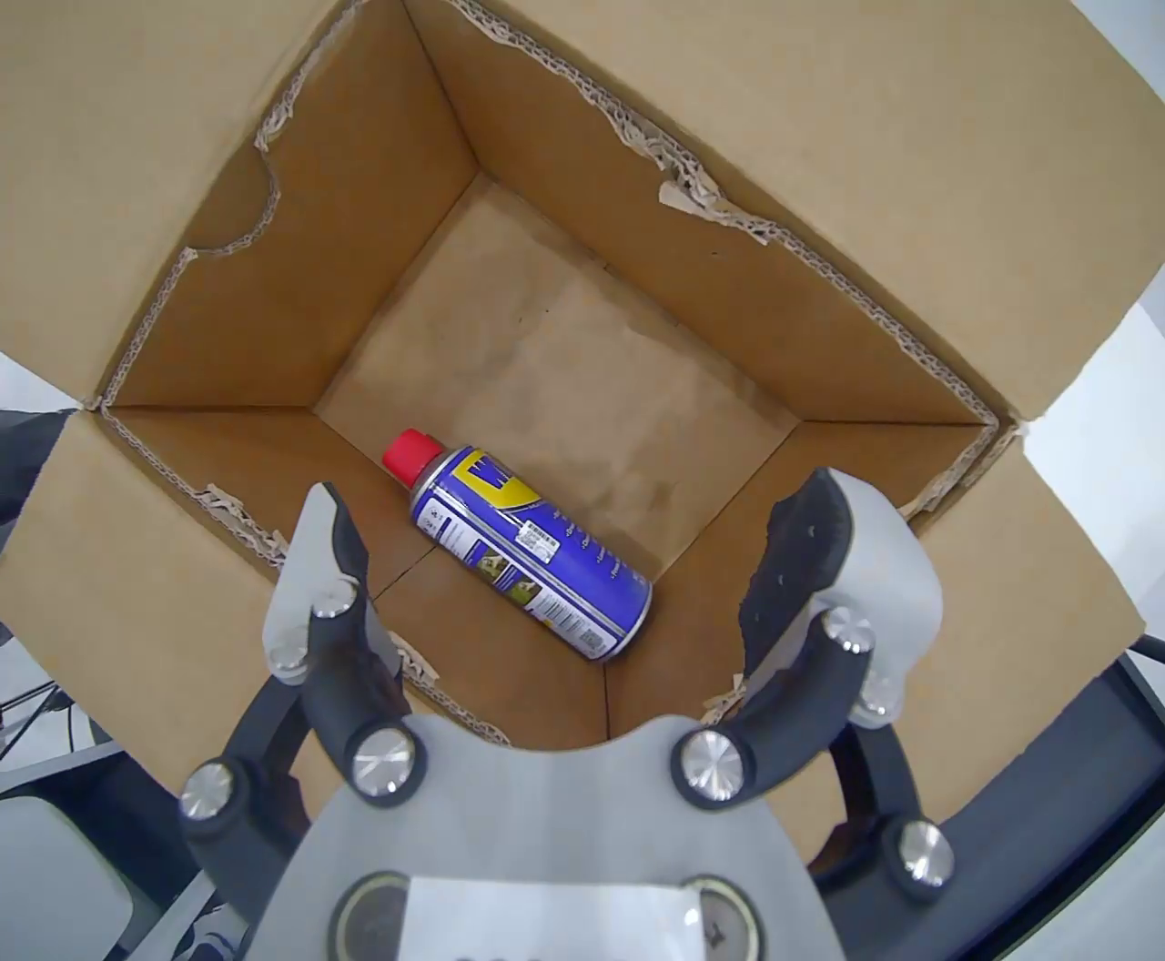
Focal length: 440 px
**Question:** How wide is the can, so I know how far to open the claw?
**Answer:** 0.063 m.

**Question:** Who's farther from the camera here, the can or the box?
**Answer:** The can.

**Question:** What does the can measure lengthwise?
**Answer:** 0.196 m.

